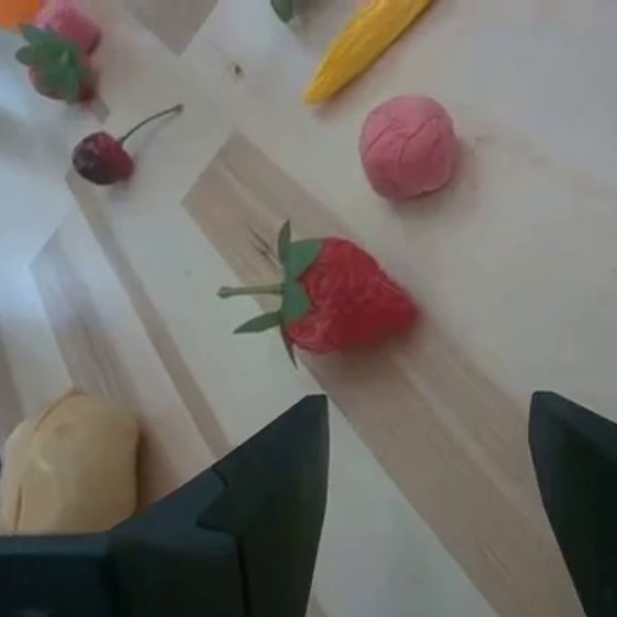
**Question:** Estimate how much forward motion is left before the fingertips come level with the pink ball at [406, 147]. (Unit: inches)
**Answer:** About 2.4 inches

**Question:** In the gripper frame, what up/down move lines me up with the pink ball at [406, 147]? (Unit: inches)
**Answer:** 1.8 inches up

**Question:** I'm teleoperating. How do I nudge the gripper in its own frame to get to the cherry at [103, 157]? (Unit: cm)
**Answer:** 13.2 centimetres left, 3.4 centimetres up, 16.3 centimetres forward

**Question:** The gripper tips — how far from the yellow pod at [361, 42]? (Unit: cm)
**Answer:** About 13.8 centimetres

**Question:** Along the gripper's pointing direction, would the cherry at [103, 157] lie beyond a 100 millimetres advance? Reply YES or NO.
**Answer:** YES

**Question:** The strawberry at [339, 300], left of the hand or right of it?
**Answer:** Left

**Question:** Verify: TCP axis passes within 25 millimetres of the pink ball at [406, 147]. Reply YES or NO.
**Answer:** NO

